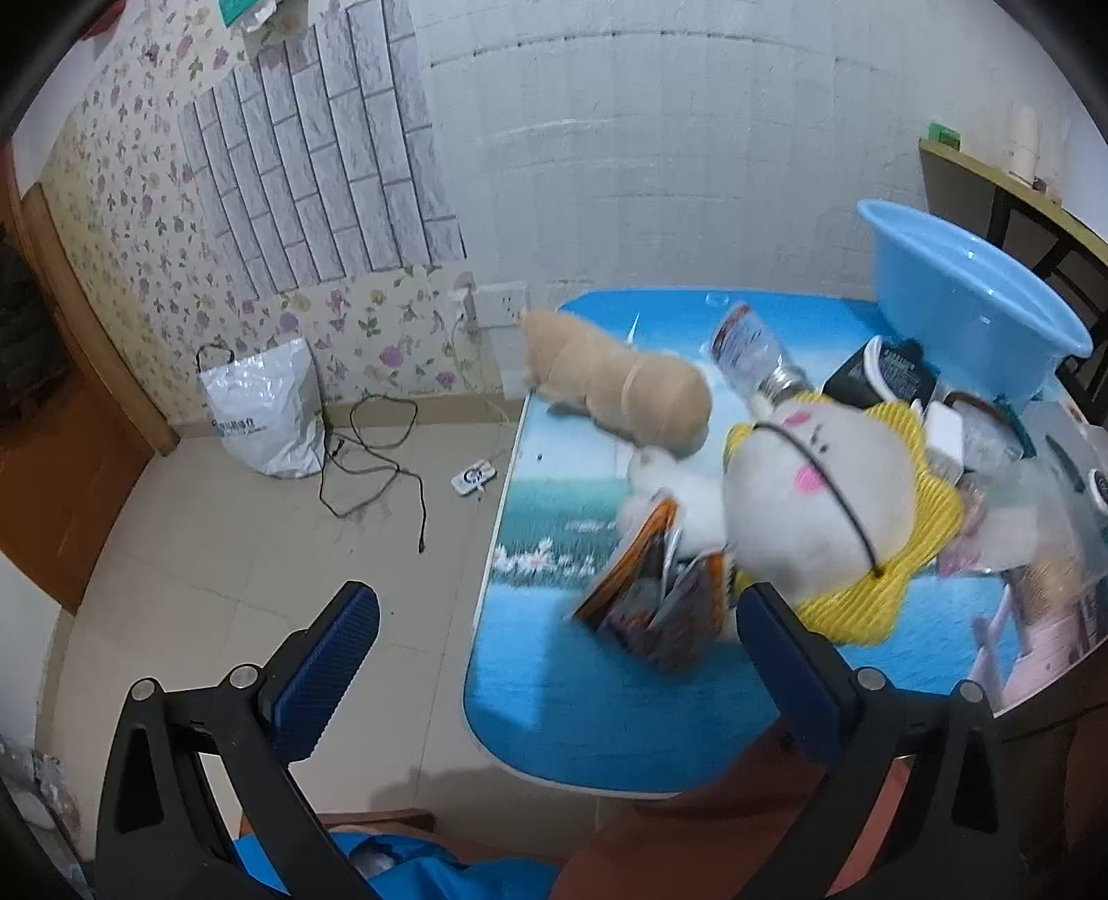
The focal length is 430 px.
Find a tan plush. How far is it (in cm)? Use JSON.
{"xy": [617, 381], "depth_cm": 19.8}
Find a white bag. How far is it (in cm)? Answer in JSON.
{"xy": [260, 416], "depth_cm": 90.4}
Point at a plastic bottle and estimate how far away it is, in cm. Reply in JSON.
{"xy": [752, 350], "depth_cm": 21.8}
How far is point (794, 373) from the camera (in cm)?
20.0
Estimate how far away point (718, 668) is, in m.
0.139
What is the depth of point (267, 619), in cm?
76.1
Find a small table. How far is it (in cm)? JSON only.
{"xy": [555, 707], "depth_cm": 13.9}
